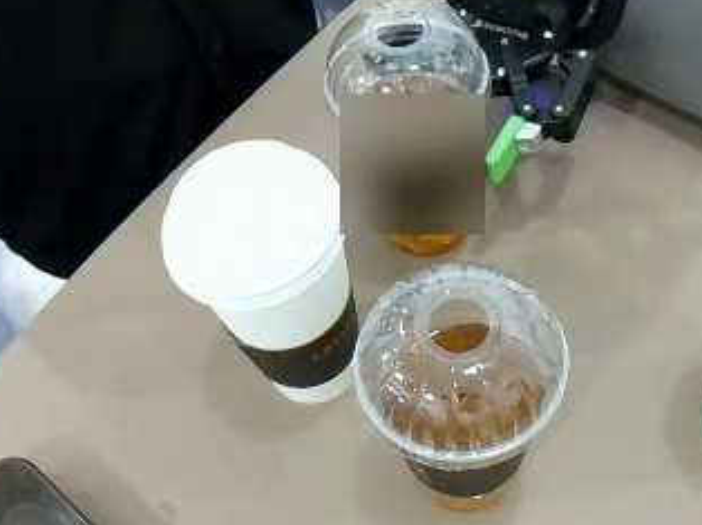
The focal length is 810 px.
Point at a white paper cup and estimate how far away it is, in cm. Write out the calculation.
Location: (253, 246)
Edge pixels: (179, 286), (345, 263)
Apparent size = √((345 − 179)² + (286 − 263)²) = 168 px
Physical size ≈ 8.0 cm
Distance = focal length × physical size / apparent size = 810 × 8.0 / 168 = 38.6 cm
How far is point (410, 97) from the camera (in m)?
0.42
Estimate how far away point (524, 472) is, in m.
0.47
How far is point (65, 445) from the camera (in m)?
0.51
